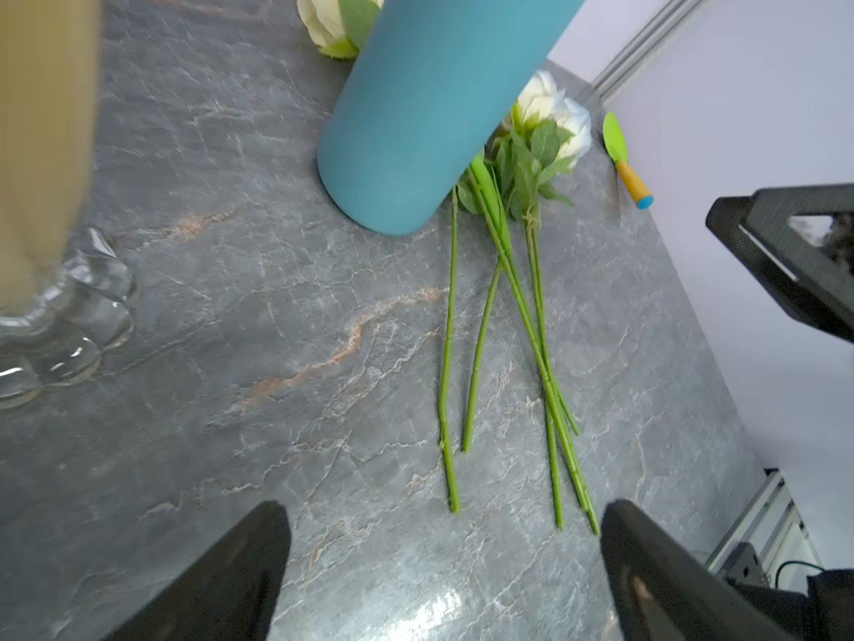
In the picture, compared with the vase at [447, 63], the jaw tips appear lower.
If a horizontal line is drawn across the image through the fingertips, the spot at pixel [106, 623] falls below it.
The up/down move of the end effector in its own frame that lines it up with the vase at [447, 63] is 11.3 centimeters up.
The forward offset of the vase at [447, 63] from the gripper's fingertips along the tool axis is 15.4 centimeters.
